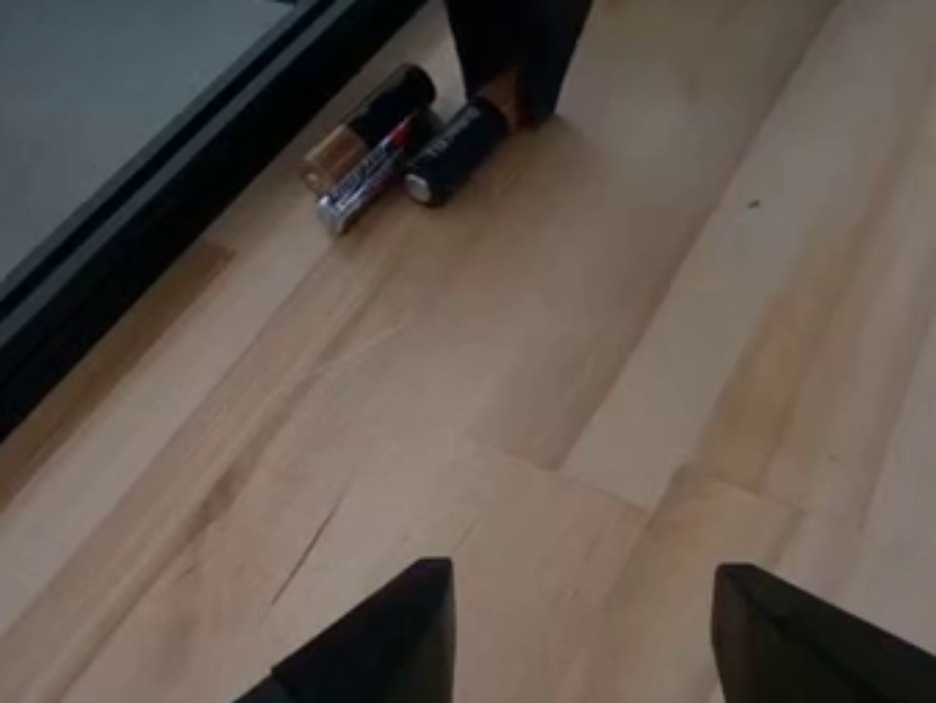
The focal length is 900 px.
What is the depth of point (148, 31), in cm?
200.7
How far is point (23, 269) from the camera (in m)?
0.23
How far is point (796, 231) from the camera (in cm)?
21.9
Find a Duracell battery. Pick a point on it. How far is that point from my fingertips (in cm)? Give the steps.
Where the fingertips would meet: pixel (582, 601), depth ≈ 11.0 cm
Duracell battery: pixel (402, 92), depth ≈ 25.5 cm
Forward = object depth − fingertip depth = 25.5 − 11.0 = 14.5 cm
Right of the fingertips ≈ -3.7 cm
Down from the fingertips ≈ -11.9 cm
Total distance = √(forward² + right² + down²) = √(14.5² + (-3.7)² + (-11.9)²) = 19.1 cm
